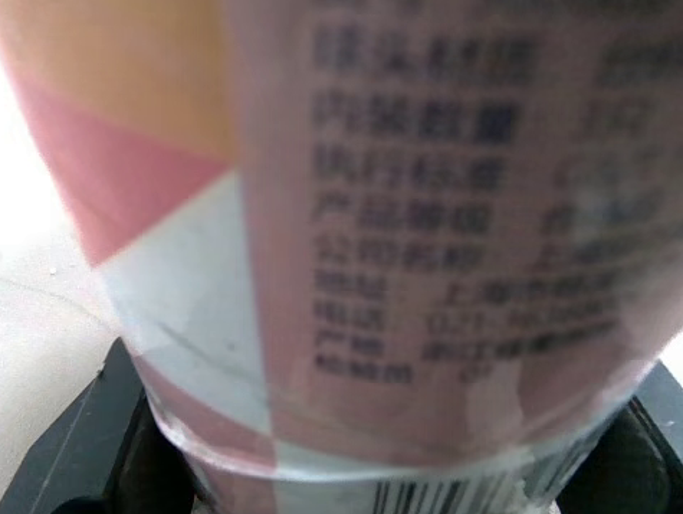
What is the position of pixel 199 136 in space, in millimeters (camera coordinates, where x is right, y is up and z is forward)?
(-11, 9, 42)

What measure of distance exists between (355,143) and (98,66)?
20 mm

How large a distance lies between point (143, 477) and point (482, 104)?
0.174ft

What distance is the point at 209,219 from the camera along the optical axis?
0.150 feet

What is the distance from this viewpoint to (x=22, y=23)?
43mm

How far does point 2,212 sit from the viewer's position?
14.8cm

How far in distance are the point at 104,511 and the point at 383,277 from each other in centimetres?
3.9

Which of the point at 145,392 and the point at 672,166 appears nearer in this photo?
the point at 672,166

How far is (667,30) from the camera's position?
0.037 meters

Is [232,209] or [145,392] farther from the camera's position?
[145,392]

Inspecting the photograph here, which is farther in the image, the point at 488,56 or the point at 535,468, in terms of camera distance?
the point at 535,468

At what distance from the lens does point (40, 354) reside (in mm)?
112

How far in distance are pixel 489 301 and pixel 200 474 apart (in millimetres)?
40

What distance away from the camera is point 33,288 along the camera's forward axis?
0.413 feet

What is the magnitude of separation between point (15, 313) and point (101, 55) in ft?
0.327

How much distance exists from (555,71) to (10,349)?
11.6 cm

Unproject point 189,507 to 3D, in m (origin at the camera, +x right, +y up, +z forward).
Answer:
(-0.020, -0.033, 0.074)

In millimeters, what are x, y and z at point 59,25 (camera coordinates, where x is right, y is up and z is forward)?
(-21, 17, 41)

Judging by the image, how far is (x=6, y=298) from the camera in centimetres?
12.4

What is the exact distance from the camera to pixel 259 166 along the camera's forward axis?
0.042m

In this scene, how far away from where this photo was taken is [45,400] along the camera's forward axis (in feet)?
0.341
